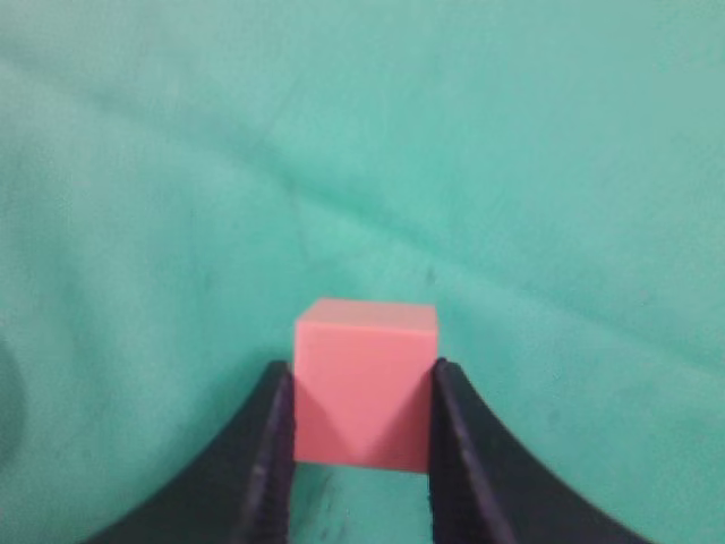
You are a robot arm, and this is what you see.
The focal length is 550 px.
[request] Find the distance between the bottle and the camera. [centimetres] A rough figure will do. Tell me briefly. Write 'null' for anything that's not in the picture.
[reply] null
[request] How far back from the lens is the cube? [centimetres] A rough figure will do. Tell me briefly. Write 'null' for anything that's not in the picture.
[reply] That's 12 cm.
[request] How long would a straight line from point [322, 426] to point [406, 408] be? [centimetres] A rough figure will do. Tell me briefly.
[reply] About 2 cm apart.
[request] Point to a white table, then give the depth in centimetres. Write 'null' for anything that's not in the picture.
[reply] null
